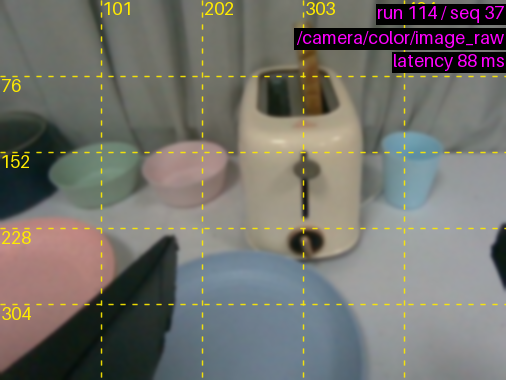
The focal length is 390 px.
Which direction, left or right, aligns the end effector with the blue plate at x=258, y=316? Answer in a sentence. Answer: Measured against the claw, the blue plate at x=258, y=316 lies left.
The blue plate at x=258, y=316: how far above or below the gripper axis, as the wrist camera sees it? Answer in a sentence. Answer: To line the gripper up with the blue plate at x=258, y=316 in its own frame, it must move 25.3 cm down.
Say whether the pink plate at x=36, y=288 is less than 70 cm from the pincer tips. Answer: yes
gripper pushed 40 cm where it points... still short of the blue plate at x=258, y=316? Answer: no
